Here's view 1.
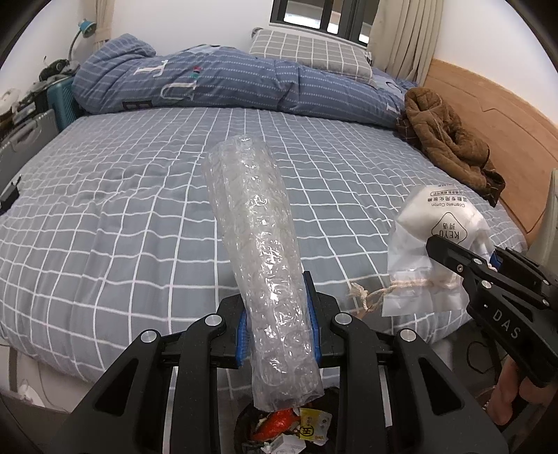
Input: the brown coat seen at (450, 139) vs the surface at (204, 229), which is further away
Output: brown coat seen at (450, 139)
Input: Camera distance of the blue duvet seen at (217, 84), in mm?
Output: 638
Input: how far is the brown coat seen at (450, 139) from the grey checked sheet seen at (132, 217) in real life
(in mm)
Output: 1100
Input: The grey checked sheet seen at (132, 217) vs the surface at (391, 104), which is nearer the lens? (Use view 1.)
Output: grey checked sheet seen at (132, 217)
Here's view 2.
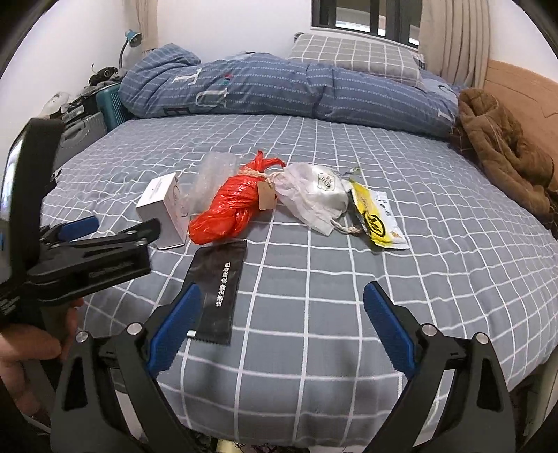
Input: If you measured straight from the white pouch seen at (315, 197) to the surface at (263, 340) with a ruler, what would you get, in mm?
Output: 188
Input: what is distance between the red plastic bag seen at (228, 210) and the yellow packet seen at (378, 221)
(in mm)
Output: 192
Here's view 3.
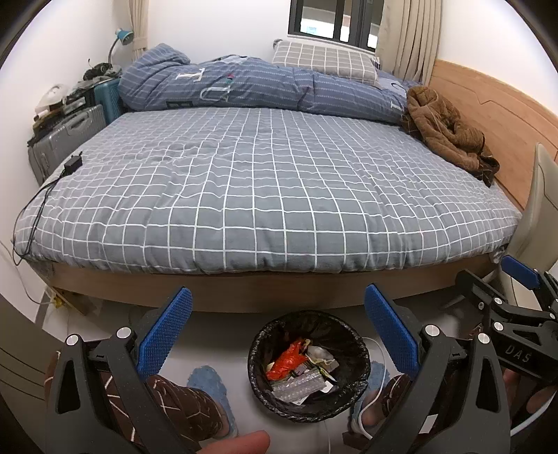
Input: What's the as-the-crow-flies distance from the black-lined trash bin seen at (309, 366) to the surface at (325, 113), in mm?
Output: 1065
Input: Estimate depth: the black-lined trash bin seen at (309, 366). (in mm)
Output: 532
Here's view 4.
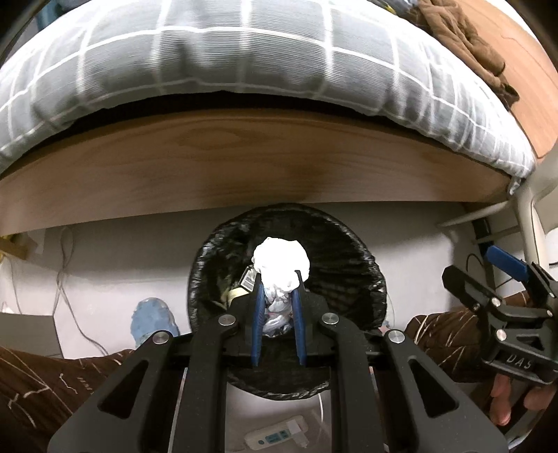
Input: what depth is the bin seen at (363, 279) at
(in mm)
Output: 319
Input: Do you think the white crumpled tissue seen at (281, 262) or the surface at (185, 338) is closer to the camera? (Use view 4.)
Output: surface at (185, 338)
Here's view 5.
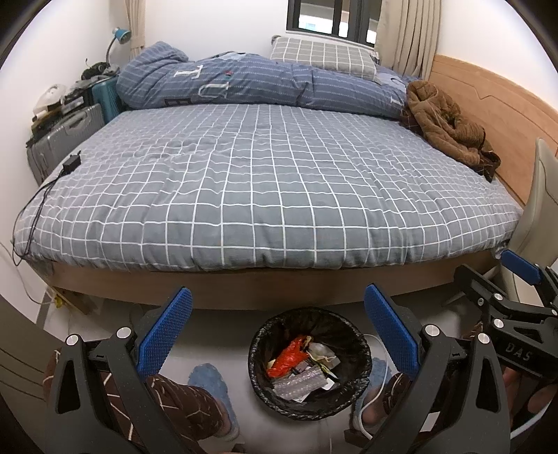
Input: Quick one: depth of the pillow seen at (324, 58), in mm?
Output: 889
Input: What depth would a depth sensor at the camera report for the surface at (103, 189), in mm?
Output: 345
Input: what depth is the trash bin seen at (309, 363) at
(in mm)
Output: 532
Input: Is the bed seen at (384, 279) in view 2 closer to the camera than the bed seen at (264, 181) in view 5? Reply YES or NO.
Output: YES
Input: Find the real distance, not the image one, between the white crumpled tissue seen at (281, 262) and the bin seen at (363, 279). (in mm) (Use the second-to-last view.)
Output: 252
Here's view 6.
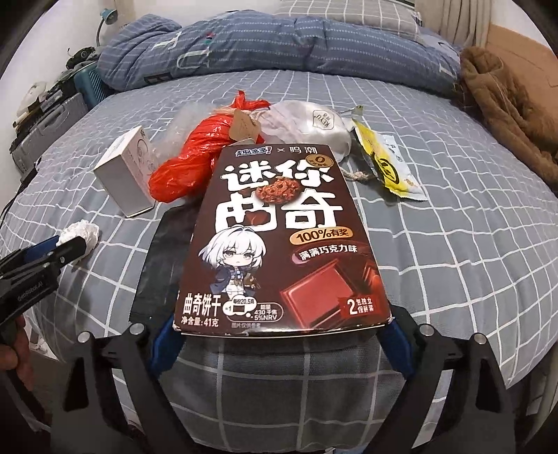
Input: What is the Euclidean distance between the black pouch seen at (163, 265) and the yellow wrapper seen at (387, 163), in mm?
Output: 231
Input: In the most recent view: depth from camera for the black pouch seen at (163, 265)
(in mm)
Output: 139
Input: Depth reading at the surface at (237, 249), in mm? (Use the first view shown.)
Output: 97
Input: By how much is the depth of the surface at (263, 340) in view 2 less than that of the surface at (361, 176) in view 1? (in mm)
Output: 289
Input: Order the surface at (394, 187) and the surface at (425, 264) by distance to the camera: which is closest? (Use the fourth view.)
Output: surface at (394, 187)
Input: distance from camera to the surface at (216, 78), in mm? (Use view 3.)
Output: 808
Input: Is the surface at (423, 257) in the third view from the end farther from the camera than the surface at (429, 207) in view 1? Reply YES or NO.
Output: YES
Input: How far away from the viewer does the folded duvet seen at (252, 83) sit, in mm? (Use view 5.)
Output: 814
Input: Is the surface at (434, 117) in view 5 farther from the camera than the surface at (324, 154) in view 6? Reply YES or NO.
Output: YES
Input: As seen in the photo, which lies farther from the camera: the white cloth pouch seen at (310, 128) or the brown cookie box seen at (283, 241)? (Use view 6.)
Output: white cloth pouch
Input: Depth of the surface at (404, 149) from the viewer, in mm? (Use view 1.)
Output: 751
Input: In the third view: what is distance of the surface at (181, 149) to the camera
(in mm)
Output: 511
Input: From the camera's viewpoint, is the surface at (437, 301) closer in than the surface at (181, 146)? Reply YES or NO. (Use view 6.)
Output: YES
